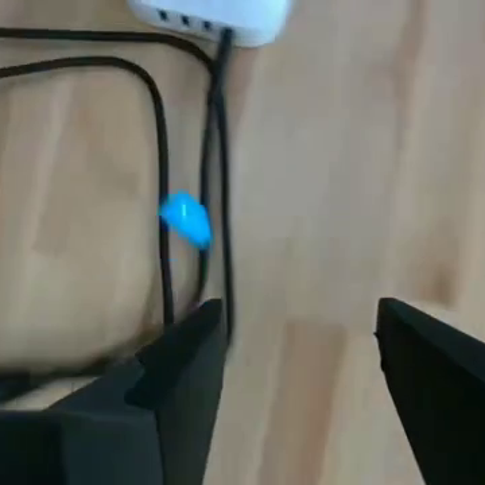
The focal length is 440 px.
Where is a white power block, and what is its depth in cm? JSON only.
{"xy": [247, 20], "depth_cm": 22.1}
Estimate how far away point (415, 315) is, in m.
0.094
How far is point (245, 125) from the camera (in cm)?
22.7
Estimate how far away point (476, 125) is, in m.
0.239
